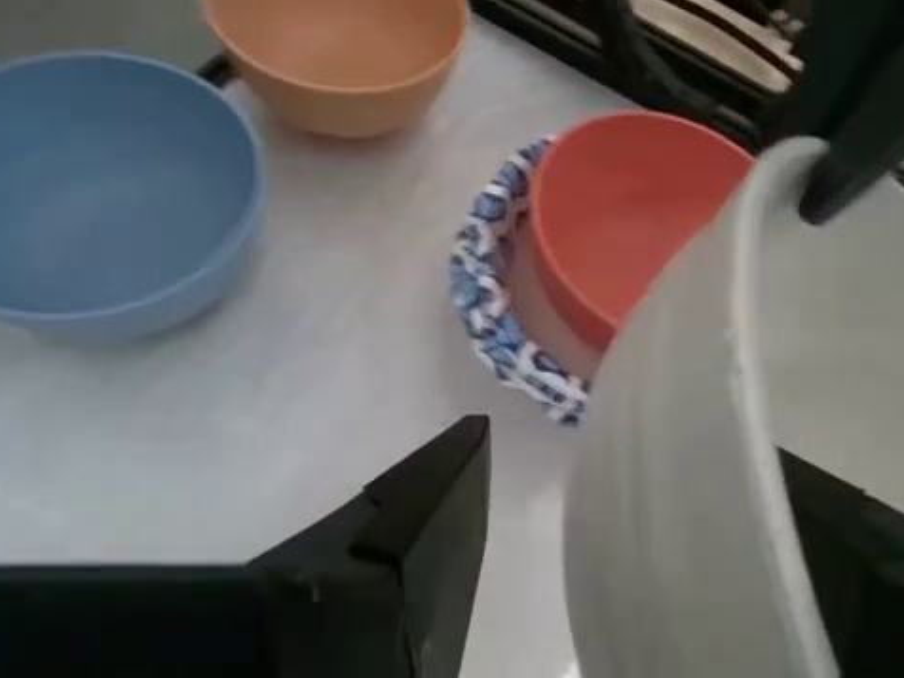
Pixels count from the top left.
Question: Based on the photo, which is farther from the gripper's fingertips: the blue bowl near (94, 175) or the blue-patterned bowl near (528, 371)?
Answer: the blue bowl

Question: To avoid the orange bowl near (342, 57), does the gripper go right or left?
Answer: right

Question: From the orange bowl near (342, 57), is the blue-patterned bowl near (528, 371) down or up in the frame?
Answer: down

